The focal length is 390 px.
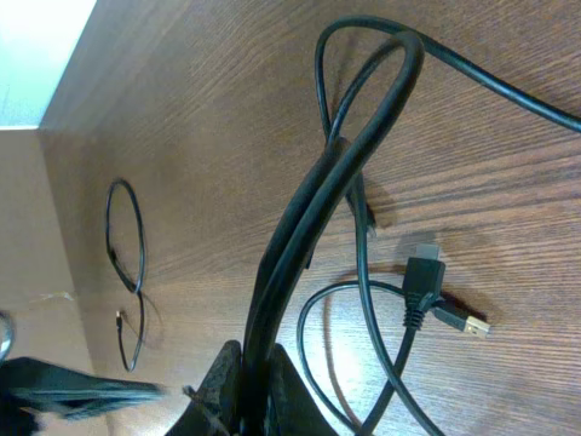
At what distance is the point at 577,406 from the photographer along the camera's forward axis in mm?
217

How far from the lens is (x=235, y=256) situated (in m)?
0.41

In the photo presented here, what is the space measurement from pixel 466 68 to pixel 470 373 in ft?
0.60

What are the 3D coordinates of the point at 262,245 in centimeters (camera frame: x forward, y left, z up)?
(37.7, 2.8, -2.6)

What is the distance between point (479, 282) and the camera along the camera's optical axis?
0.791 feet

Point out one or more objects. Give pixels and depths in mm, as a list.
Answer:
- gold-tipped plug (456, 317): 246 mm

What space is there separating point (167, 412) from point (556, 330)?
583 mm

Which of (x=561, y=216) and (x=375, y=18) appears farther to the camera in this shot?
(x=375, y=18)

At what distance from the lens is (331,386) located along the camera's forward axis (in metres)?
0.34

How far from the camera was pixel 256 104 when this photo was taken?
351 millimetres

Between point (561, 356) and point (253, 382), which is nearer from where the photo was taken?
point (253, 382)

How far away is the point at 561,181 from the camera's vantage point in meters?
0.20

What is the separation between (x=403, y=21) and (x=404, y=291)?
16.8cm

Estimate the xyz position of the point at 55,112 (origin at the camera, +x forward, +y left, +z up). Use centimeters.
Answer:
(79.4, 50.2, 22.6)

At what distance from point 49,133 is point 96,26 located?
39.4cm

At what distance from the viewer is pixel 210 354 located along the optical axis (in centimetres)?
48.8

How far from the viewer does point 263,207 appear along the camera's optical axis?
1.206ft

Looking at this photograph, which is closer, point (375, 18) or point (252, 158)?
point (375, 18)
